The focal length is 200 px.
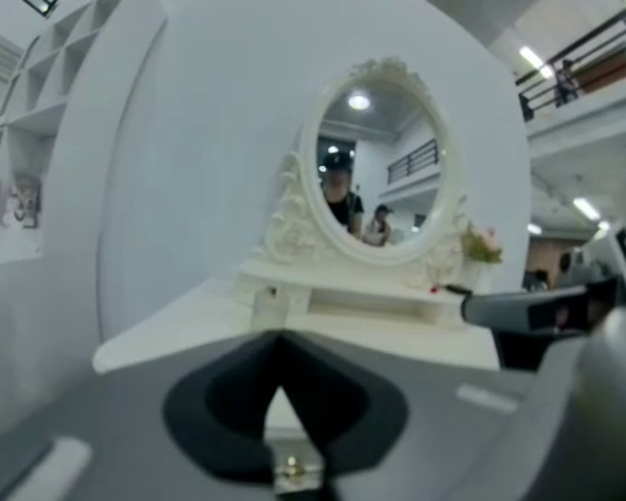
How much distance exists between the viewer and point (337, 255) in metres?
0.590

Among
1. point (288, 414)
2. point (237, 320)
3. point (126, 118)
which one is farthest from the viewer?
point (126, 118)

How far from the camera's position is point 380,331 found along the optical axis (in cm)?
47.8

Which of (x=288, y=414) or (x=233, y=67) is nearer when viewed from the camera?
(x=288, y=414)

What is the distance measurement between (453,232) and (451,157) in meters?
0.255

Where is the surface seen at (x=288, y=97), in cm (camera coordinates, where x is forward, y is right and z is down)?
(55.9, -6.4, -50.9)

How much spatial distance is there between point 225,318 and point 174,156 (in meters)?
0.557

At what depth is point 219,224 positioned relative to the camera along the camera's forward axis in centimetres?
58.2

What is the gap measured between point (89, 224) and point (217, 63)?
0.770 meters

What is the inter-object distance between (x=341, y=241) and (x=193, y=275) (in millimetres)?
480

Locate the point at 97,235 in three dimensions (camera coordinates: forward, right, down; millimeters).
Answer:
(498, -798, -38)

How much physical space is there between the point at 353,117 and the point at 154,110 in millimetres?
719

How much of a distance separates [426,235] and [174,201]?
826mm

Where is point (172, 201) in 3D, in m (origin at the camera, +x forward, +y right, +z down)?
(0.550, -0.459, -0.157)

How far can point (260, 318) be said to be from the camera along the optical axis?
0.353 meters

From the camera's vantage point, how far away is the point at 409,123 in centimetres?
62.9

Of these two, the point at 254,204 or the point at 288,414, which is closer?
the point at 288,414

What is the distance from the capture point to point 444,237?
2.046 feet

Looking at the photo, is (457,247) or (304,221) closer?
(304,221)

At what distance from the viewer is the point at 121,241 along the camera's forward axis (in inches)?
21.11

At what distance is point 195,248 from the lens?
1.904 ft

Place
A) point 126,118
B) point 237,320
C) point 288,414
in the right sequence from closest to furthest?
point 288,414
point 237,320
point 126,118

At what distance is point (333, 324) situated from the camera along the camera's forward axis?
1.548 feet
